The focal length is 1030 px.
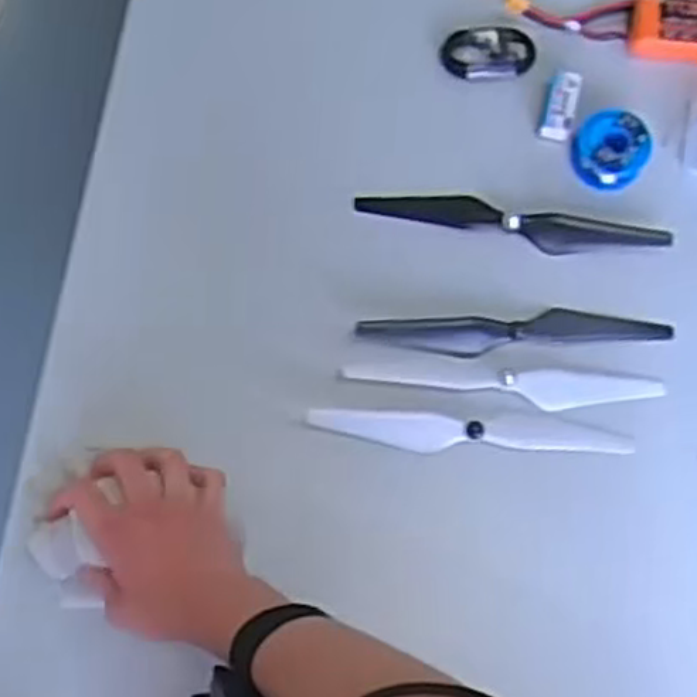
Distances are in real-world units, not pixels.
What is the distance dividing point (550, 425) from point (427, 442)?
3.64 inches

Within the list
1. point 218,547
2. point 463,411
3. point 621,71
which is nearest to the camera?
point 218,547

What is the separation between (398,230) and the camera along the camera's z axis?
0.801m

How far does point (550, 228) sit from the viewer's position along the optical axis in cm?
78.4

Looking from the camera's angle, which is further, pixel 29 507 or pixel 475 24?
pixel 475 24

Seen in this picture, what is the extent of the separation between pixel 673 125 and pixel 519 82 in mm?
126

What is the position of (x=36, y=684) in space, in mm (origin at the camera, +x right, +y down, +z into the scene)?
(-211, 227, 680)

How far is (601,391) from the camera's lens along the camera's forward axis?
755 millimetres

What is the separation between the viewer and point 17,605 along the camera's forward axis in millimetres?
691

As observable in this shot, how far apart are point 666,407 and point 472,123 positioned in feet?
0.861

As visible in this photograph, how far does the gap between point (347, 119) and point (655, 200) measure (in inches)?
9.65

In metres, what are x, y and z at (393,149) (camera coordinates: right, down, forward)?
(0.034, -0.154, 0.806)

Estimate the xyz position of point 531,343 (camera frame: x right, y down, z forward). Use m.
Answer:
(0.135, -0.003, 0.759)

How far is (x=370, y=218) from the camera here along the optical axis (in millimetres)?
801

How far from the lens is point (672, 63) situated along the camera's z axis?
813 millimetres

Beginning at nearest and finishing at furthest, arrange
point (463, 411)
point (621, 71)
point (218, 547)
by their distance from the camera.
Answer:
point (218, 547)
point (463, 411)
point (621, 71)

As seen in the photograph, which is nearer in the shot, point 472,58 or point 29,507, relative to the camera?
point 29,507

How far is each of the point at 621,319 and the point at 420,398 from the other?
16.6cm

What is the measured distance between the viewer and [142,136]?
79.9cm

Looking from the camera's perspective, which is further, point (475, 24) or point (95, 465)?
point (475, 24)

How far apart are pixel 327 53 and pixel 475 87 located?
0.118 m

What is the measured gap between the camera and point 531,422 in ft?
2.428

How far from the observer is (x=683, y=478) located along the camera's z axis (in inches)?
29.39
